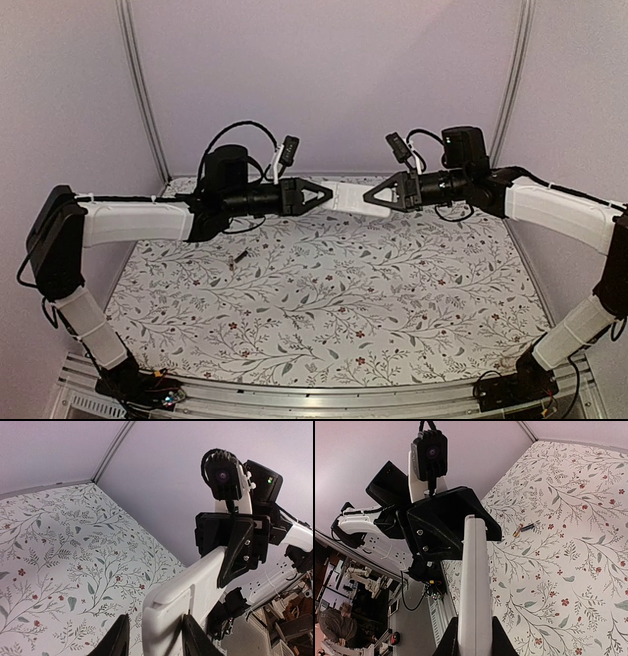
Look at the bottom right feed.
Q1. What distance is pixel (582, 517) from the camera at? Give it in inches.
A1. It's about 13.4 inches away.

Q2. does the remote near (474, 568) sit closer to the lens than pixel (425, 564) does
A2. yep

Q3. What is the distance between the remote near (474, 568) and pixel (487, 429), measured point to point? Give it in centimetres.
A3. 73.8 centimetres

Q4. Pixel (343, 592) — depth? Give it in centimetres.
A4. Its depth is about 279.9 centimetres.

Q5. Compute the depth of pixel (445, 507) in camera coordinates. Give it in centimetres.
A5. The camera is 19.6 centimetres from pixel (445, 507).

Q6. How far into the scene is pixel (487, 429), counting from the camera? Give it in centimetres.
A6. 63.4 centimetres from the camera.

